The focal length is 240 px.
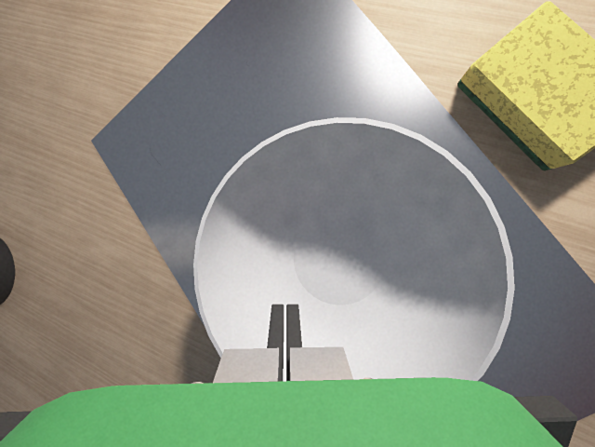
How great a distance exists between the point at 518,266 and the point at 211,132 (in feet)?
0.901

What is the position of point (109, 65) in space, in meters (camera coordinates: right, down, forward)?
(-0.198, -0.165, 0.256)

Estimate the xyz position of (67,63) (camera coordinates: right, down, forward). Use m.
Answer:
(-0.253, -0.175, 0.268)

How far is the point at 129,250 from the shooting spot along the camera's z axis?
0.252 metres

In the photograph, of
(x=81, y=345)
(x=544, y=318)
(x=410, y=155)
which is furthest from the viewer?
(x=81, y=345)

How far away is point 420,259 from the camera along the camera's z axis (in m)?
0.180

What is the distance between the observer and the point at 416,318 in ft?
0.577

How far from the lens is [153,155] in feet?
0.801

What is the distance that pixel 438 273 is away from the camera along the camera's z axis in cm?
17.0

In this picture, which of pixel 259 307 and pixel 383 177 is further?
pixel 259 307

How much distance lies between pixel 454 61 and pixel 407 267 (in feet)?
0.531

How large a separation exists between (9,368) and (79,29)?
1.298 feet

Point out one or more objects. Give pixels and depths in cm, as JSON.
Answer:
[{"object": "bowl", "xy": [358, 251], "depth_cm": 19.9}, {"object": "sponge", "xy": [539, 88], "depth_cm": 15.6}]

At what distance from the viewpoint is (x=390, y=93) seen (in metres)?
0.197

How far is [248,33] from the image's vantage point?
0.729 feet

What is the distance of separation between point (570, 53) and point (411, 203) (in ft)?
0.424

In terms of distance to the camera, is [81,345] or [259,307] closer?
[259,307]

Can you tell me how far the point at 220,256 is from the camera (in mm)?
183
